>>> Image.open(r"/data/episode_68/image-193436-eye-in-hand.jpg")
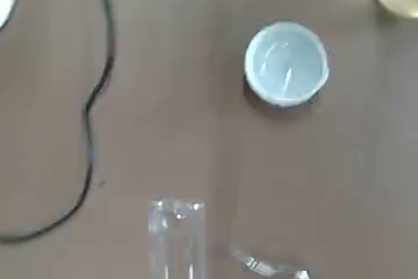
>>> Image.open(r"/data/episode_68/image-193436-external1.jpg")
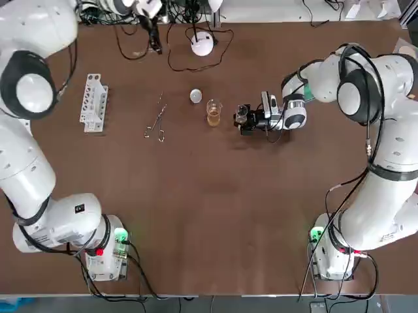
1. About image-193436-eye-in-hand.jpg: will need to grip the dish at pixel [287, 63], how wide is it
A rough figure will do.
7 cm
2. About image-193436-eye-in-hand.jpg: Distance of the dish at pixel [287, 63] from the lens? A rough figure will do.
37 cm
